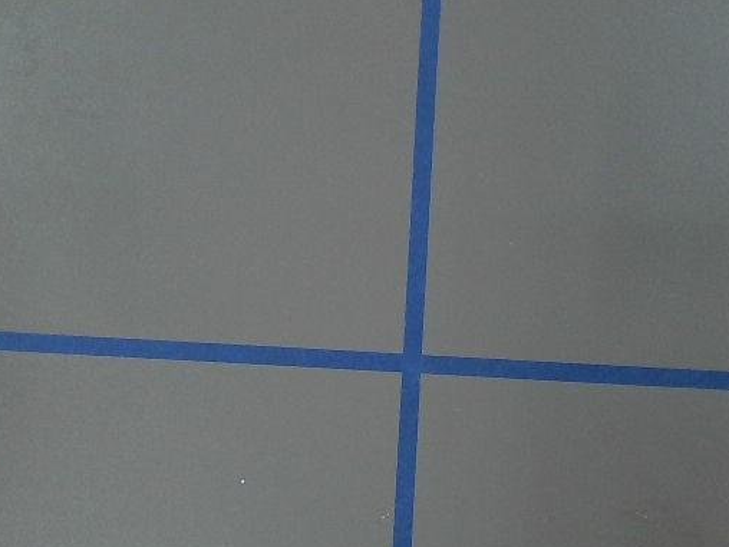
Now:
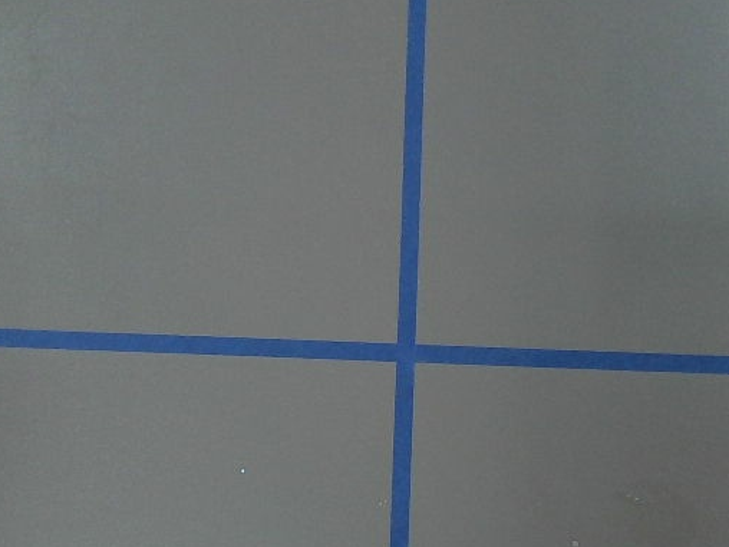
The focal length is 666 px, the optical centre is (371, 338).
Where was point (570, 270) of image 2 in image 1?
[583, 280]
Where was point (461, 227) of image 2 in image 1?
[471, 234]
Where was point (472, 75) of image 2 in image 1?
[487, 74]
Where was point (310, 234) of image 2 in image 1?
[315, 239]
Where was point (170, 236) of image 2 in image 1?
[170, 238]
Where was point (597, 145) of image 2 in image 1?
[615, 151]
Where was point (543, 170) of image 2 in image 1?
[558, 175]
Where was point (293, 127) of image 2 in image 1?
[299, 126]
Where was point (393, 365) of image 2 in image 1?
[399, 376]
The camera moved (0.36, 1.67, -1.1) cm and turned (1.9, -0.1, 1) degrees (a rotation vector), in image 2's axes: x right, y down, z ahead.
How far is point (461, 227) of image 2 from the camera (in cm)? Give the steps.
In image 1: (471, 234)
Lens distortion: small
Corrected for the turn = (471, 234) rotated by (-1.9, 0.1, -1) degrees = (470, 255)
Shift in y = 255 - 227 = 28 px
Pixels from centre = 255 - 338 = -83 px
Depth = (focal length * move down - pixels from centre * move ahead) / shift = (666 * 1.67 - (-83) * (-1.1)) / 28 = (1112.22 - 91.3) / 28 = 1020.92 / 28 = 36.5 cm
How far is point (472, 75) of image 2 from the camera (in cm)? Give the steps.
In image 1: (487, 74)
Lens distortion: small
Corrected for the turn = (487, 74) rotated by (-1.9, 0.1, -1) degrees = (482, 97)
Shift in y = 97 - 75 = 22 px
Pixels from centre = 97 - 338 = -241 px
Depth = (focal length * move down - pixels from centre * move ahead) / shift = (666 * 1.67 - (-241) * (-1.1)) / 22 = (1112.22 - 265.1) / 22 = 847.12 / 22 = 38.5 cm
